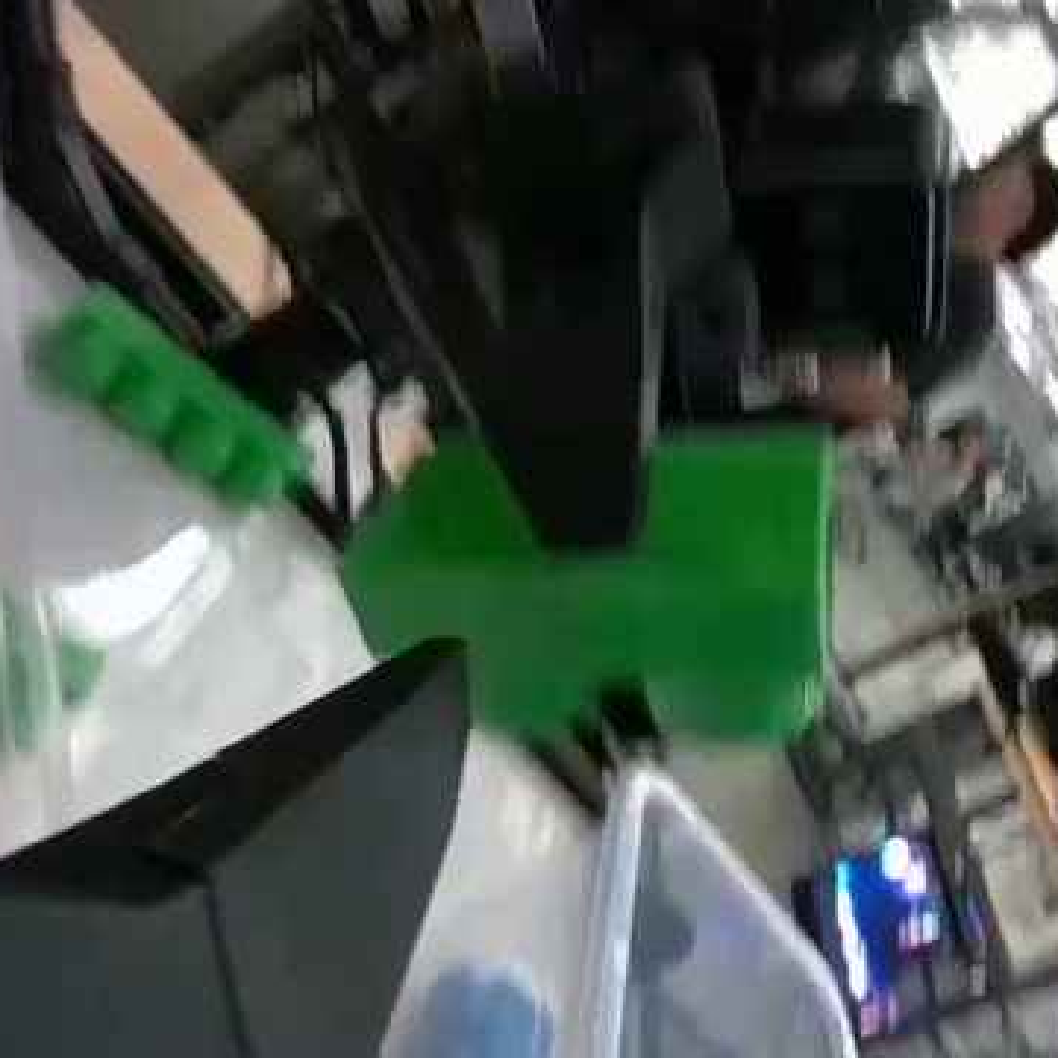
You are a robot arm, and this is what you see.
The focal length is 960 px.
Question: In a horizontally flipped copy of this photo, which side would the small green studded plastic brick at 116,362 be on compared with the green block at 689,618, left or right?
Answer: right

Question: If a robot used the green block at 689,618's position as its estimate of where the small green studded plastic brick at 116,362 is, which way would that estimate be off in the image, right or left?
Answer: right

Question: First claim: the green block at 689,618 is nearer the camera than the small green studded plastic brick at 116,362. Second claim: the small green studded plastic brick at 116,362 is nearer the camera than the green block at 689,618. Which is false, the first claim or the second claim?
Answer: the second claim

